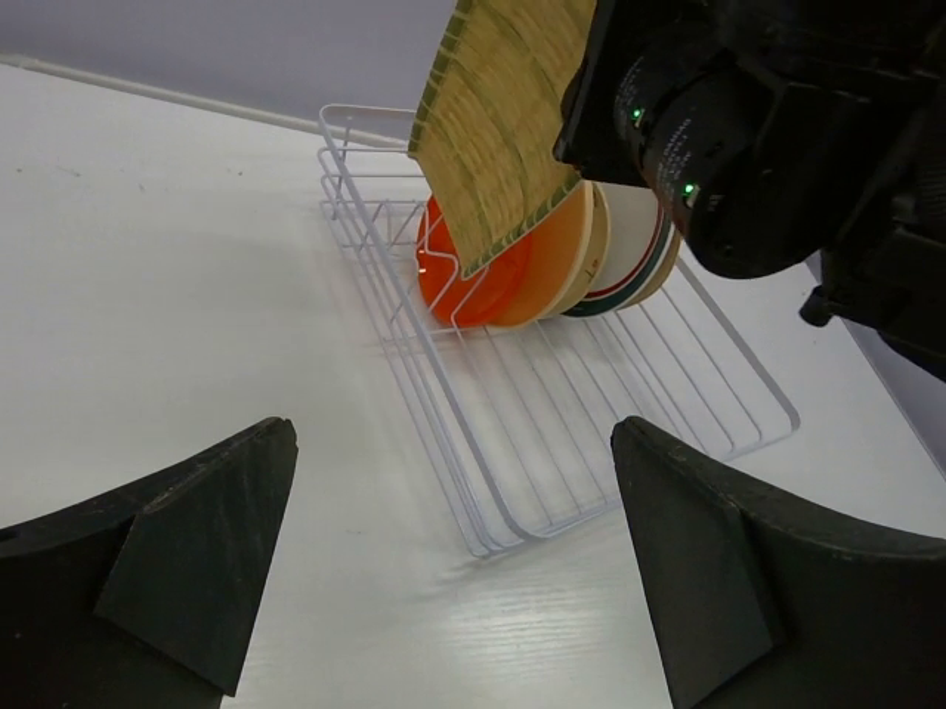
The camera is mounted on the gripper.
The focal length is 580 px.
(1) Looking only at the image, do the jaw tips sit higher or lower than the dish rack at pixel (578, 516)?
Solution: The jaw tips are higher in the image.
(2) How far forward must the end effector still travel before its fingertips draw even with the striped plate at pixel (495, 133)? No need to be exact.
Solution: About 28 centimetres, forward only.
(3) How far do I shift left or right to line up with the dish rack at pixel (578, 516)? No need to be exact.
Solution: Looks like 9 centimetres to the right.
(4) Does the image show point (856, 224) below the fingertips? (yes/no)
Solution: No.
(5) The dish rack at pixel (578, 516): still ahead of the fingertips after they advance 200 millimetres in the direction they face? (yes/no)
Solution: no
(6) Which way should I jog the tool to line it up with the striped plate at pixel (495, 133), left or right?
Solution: Should be right.
